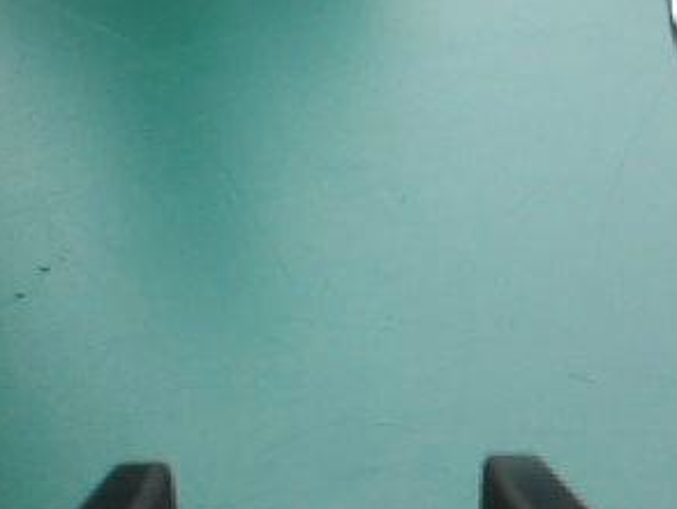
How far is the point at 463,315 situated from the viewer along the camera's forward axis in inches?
14.04

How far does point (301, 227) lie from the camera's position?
390mm

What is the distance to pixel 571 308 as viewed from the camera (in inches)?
14.01

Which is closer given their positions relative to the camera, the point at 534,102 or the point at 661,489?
the point at 661,489

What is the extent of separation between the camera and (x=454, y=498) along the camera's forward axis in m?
0.31

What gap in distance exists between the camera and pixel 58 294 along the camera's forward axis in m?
0.37

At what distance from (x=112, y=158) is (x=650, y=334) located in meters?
0.20

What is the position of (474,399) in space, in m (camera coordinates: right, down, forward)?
(0.040, 0.042, 0.333)

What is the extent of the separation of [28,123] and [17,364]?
0.409ft

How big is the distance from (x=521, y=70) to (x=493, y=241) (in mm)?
98

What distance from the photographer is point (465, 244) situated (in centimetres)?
38.0

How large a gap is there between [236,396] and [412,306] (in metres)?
0.06

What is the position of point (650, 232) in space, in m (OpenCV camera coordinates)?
(0.102, -0.007, 0.378)

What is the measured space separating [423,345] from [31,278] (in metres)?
0.13

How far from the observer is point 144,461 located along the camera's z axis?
12.68 inches

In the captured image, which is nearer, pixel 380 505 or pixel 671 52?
pixel 380 505

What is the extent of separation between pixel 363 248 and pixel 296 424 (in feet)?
0.25

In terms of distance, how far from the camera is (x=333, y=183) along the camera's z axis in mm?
406

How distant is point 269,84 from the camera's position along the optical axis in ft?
1.48

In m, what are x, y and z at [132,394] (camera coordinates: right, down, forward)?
(-0.061, 0.042, 0.340)
